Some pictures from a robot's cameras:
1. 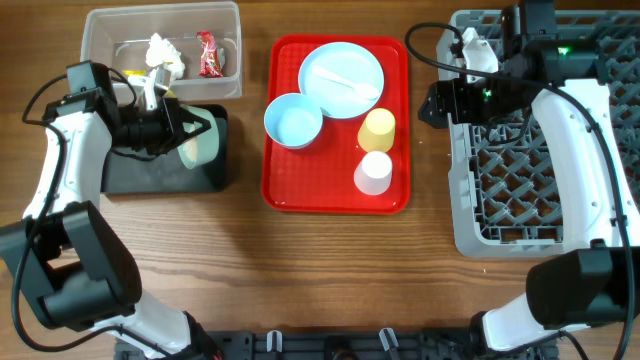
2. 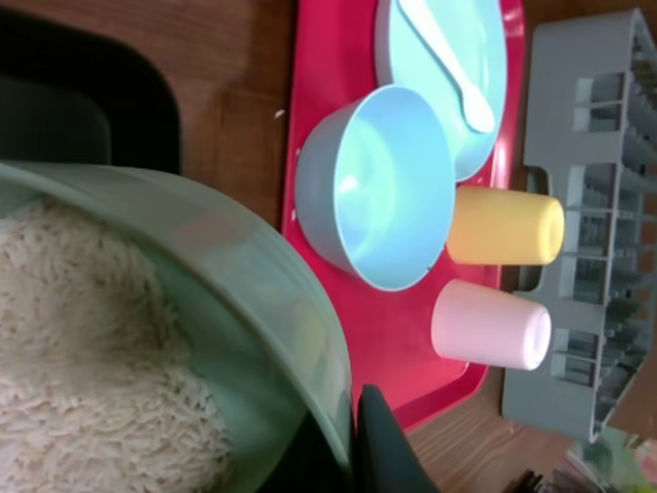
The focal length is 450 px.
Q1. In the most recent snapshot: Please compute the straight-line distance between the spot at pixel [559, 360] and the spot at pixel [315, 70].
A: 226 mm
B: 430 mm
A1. B

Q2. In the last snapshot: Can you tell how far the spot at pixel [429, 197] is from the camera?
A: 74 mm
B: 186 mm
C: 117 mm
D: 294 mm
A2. D

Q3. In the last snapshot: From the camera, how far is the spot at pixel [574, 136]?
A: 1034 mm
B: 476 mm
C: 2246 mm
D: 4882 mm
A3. B

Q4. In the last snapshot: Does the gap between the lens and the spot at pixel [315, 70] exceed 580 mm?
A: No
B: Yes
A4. A

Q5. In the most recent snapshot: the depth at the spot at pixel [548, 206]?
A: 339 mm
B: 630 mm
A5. A

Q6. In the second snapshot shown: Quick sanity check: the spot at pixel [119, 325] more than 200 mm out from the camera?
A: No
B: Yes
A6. A

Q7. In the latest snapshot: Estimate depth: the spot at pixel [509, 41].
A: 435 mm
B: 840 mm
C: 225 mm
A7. A

